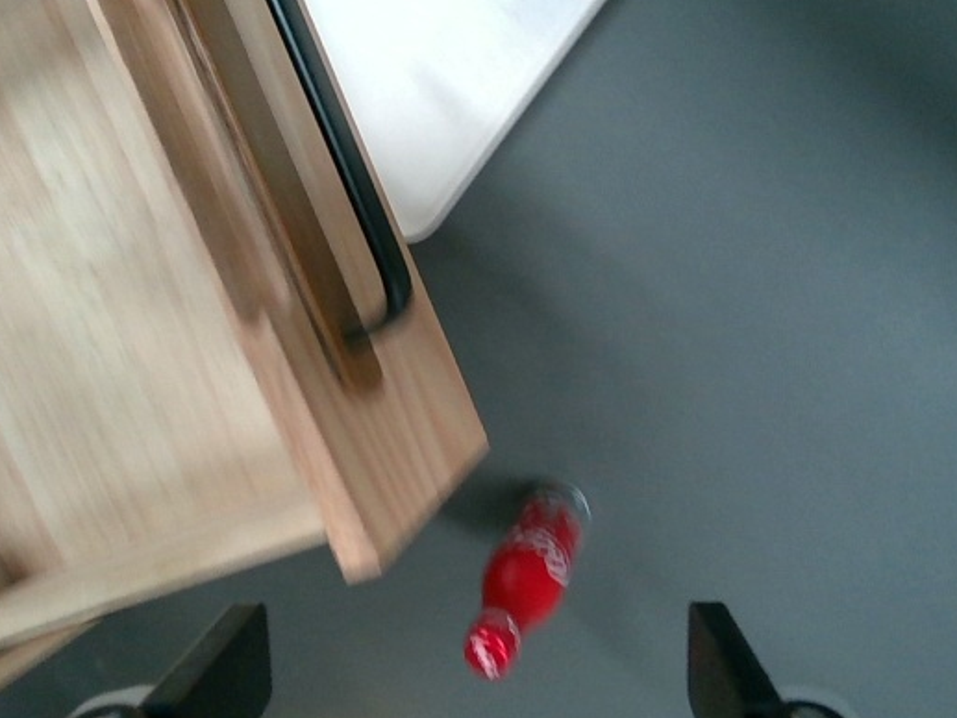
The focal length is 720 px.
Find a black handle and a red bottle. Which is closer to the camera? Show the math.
Black handle: pixel (295, 19), depth ≈ 23.3 cm
Red bottle: pixel (526, 576), depth ≈ 44.3 cm
Compare the depths: 23.3 < 44.3
Answer: black handle
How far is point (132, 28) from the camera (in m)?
0.21
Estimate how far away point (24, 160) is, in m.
0.35
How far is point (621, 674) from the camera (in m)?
0.59
